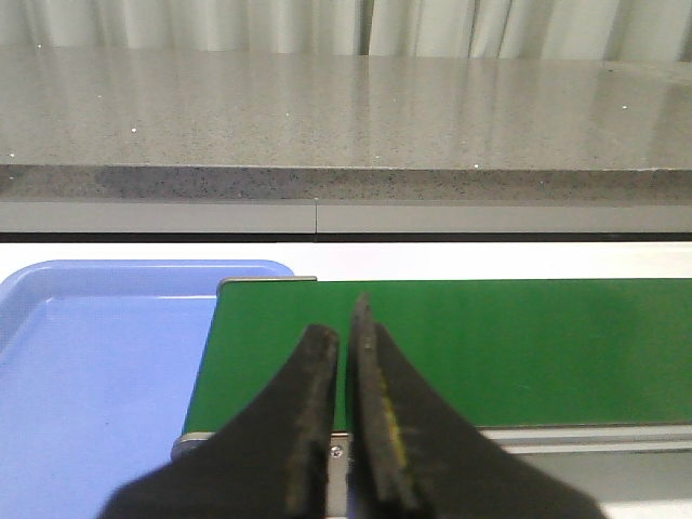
Looking at this photo, what's the depth of point 309,330?
11.2 cm.

Looking at this photo, what's the depth of the blue tray at 98,358?
43.7 cm.

Looking at this photo, what's the depth of point 302,377?
9.1 cm.

Looking at this photo, what's the depth of point 356,327?
11.9 cm.

Looking at this photo, what's the depth of point 556,144?
67.1 cm.

Looking at this photo, what's the depth of point 523,395?
33.0 cm.

